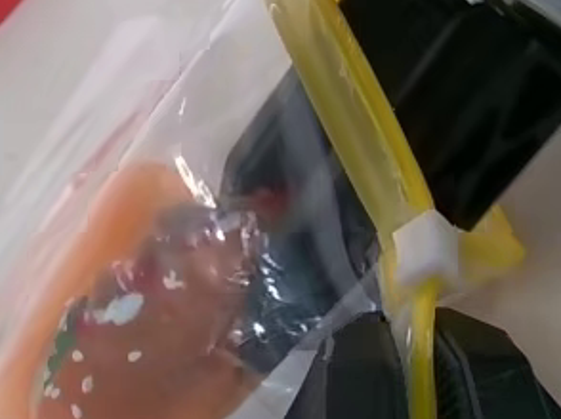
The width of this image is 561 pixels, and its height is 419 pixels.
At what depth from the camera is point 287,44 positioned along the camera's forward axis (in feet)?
0.380

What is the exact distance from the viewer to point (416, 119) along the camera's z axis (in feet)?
0.363

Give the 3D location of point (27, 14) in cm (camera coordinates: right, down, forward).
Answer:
(-13.8, -10.7, 43.4)

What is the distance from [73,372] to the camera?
15.2 centimetres

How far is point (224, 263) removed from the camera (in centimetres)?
13.8

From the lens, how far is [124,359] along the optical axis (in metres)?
0.144

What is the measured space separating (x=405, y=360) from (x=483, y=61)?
48 mm

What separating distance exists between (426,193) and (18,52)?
0.351 m

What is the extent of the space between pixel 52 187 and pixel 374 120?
19.3cm

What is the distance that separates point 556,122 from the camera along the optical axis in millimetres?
114

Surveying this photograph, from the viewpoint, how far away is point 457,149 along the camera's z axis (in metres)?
0.112

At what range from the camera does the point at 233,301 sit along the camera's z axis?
133 mm

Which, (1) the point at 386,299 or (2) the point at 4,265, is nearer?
(1) the point at 386,299

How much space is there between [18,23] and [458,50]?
0.376m

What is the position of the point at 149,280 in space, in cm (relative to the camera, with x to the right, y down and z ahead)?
(-2.5, 1.4, 14.9)

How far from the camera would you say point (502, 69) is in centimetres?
10.8

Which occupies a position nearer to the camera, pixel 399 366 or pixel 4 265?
pixel 399 366

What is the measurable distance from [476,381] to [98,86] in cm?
26.7

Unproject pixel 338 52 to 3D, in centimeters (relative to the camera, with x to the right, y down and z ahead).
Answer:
(0.8, -2.2, 10.9)
